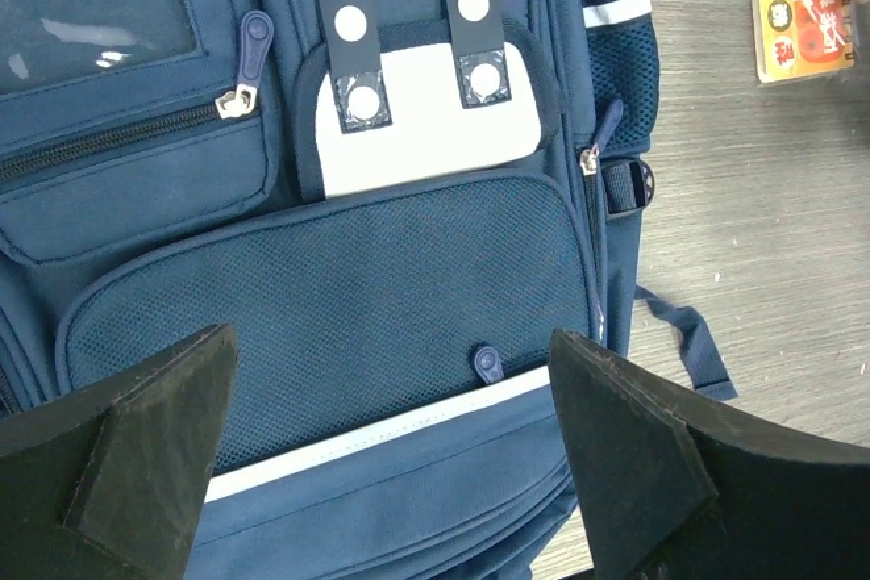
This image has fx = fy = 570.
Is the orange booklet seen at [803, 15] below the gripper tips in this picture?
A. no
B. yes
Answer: A.
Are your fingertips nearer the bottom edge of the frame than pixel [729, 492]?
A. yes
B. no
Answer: B.
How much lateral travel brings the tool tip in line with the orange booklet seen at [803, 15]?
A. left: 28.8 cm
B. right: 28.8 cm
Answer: B.
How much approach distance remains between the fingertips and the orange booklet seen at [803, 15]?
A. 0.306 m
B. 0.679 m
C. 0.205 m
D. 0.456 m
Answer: A.
